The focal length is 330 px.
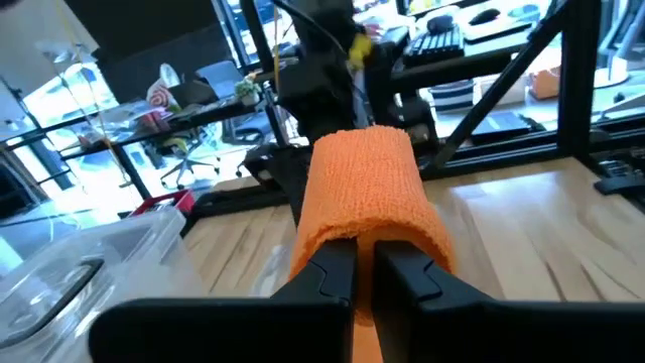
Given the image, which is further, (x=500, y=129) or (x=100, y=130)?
(x=100, y=130)

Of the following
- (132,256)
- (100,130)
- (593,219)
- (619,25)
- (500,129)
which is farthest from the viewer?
(100,130)

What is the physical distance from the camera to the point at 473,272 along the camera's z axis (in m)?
0.380

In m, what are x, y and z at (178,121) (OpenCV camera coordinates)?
(-0.934, -0.403, 2.067)

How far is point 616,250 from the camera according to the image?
349 millimetres

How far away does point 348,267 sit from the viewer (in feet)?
0.242

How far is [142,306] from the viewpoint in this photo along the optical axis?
0.118ft

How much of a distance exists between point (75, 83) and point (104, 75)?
1.126ft

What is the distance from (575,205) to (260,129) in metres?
2.750

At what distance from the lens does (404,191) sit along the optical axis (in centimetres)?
10.5

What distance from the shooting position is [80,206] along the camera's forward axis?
3.641 meters

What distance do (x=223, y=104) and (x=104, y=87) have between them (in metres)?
2.300

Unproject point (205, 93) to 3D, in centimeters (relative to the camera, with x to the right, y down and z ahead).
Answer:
(-80.7, -61.3, 217.6)

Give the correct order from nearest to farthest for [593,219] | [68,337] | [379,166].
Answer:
[379,166], [68,337], [593,219]

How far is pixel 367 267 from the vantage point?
0.094 metres

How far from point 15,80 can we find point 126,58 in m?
1.275

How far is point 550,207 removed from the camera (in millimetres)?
434

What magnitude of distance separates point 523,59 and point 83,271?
615 millimetres

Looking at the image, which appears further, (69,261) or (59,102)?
(59,102)

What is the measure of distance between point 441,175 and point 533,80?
243.1 centimetres

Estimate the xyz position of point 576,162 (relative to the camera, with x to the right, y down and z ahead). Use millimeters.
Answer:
(389, -34, 499)

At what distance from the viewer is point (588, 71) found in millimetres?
454

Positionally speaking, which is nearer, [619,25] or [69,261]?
[69,261]
